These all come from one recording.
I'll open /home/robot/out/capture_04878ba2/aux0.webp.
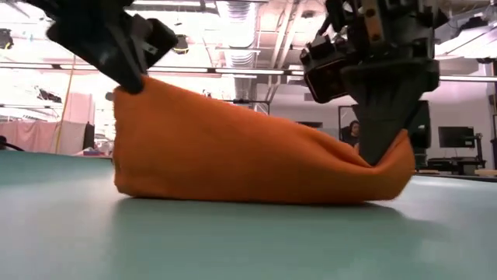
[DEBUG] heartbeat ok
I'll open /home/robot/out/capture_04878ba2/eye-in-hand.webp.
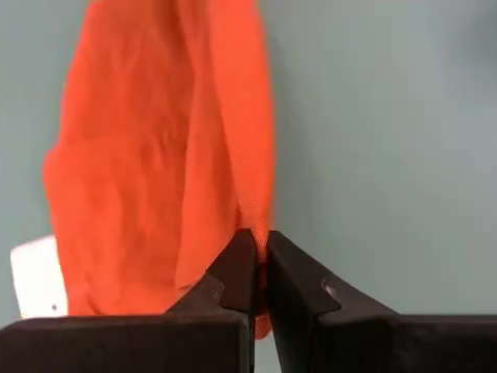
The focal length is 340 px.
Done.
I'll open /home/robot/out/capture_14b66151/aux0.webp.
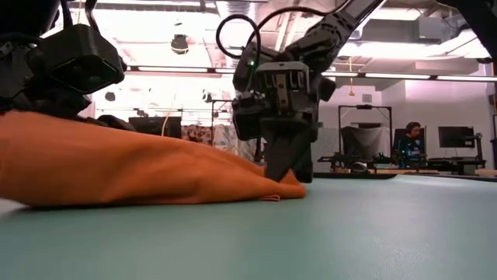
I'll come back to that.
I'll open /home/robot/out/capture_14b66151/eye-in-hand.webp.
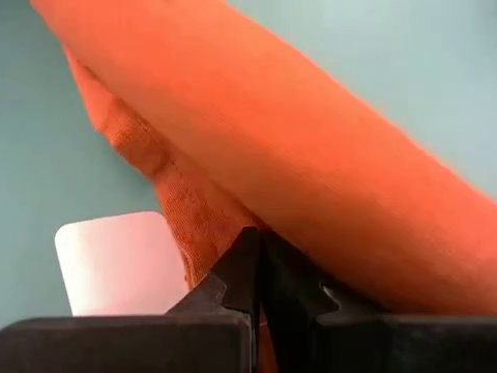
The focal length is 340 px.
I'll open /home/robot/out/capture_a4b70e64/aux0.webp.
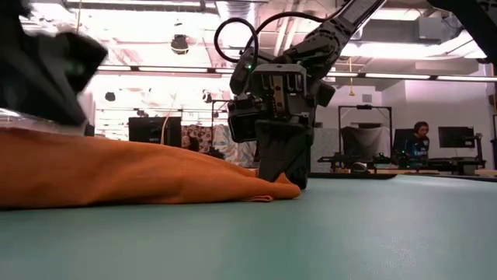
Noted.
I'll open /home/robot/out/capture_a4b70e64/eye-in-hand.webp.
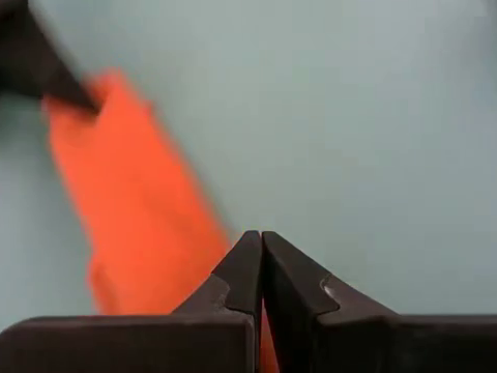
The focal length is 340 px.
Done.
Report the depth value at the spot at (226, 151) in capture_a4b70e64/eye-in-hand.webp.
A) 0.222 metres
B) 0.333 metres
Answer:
A)
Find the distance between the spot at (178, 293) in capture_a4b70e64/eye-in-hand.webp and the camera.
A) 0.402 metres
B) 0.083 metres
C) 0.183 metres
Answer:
C)
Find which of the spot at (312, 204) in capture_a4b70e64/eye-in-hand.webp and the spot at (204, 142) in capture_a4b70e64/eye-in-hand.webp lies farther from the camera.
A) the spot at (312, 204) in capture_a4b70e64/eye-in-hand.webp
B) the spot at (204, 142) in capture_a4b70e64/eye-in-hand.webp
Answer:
B)
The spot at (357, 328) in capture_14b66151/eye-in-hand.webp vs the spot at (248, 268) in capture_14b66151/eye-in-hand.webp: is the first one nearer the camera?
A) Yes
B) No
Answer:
A)
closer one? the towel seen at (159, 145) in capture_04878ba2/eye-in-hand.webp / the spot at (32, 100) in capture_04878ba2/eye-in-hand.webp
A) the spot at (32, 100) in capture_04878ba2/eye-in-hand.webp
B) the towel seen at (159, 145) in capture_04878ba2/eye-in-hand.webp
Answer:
B)
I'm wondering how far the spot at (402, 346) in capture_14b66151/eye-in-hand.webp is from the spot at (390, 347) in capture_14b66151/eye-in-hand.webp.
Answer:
0.001 metres
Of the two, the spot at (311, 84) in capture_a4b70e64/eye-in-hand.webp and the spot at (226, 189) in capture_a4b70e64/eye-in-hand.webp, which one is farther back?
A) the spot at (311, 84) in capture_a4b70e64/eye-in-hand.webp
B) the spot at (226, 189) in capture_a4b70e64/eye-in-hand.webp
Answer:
A)
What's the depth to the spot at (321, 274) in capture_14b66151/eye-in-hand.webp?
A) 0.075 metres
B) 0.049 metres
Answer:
A)
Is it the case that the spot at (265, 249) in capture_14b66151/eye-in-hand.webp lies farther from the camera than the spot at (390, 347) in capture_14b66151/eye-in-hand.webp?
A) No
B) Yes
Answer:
B)
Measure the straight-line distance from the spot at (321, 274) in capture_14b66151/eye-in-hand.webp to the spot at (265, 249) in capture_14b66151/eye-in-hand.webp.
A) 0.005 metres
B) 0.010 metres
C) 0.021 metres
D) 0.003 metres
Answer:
C)
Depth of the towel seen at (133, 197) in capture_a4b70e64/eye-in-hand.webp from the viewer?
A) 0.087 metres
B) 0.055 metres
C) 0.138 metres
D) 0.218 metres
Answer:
D)
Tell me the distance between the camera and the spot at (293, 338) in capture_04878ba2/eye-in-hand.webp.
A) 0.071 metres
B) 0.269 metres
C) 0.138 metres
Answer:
A)
